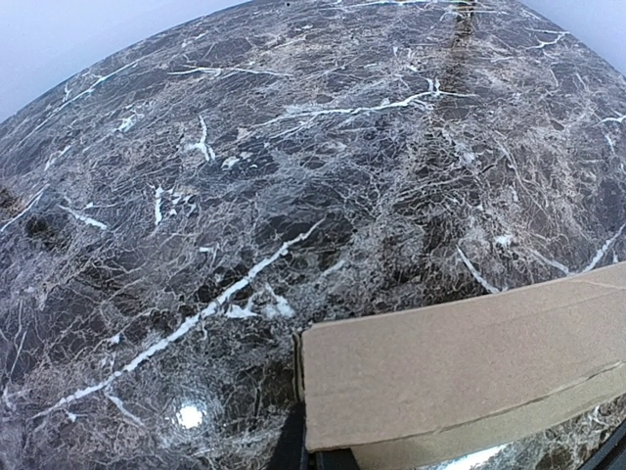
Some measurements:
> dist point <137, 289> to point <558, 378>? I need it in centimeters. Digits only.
24.8
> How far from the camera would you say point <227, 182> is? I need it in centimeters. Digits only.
26.4
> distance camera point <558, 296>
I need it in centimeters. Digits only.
9.6
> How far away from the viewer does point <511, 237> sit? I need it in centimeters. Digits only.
21.5
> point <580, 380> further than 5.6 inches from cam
No.
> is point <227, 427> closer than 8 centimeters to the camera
No.
